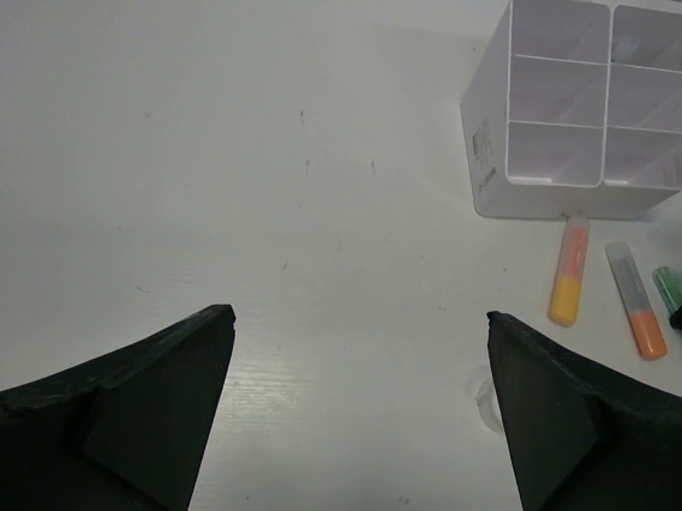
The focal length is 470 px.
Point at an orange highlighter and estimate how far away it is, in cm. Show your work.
Pixel: (647, 334)
Opposite edges: (617, 242), (655, 357)
Apparent size = √((655 - 617)² + (357 - 242)²) = 121 px
Real size ≈ 11.7 cm
Distance from the camera = focal length × real size / apparent size = 470 × 11.7 / 121 = 45.4 cm
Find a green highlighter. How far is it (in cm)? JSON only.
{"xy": [666, 281], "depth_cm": 47.4}
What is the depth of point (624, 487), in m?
0.068
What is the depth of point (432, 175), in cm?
47.0
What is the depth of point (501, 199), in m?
0.431
